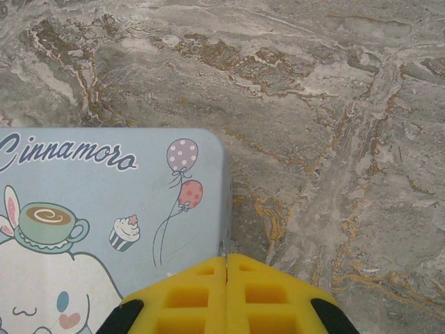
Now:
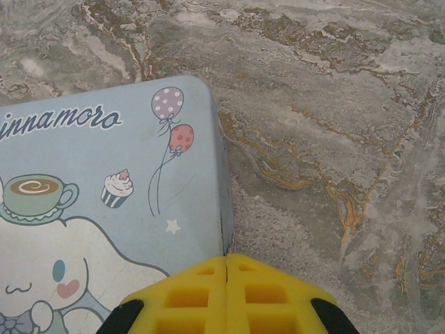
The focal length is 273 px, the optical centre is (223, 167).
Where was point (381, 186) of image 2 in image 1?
[302, 201]
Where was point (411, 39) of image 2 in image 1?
[332, 63]
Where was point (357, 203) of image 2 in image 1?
[281, 218]
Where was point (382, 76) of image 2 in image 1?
[306, 98]
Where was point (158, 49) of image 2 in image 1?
[104, 75]
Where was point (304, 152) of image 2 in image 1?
[235, 172]
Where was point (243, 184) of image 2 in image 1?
hidden
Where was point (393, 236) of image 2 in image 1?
[311, 247]
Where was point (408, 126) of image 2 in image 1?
[327, 146]
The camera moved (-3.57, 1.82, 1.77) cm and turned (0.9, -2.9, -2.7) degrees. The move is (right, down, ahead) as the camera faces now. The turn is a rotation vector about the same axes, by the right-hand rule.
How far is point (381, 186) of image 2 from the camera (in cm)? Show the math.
Same point in image 1: (302, 201)
Lens distortion: small
With the camera's turn undone = (302, 201) rotated by (-0.9, 2.9, 2.7) degrees = (316, 210)
Shift in x = 316 - 381 = -65 px
Pixels from centre = 316 - 223 = 93 px
Depth = (focal length · move right - pixels from centre · move ahead) / shift = (273 · (-3.57) - 93 · 1.77) / (-65) = (-974.61 - 164.61) / (-65) = -1139.22 / (-65) = 17.5 cm
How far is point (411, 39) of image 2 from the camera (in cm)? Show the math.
Same point in image 1: (332, 63)
Lens distortion: small
With the camera's turn undone = (332, 63) rotated by (-0.9, 2.9, 2.7) degrees = (352, 71)
Shift in x = 352 - 411 = -59 px
Pixels from centre = 352 - 223 = 129 px
Depth = (focal length · move right - pixels from centre · move ahead) / shift = (273 · (-3.57) - 129 · 1.77) / (-59) = (-974.61 - 228.33) / (-59) = -1202.94 / (-59) = 20.4 cm
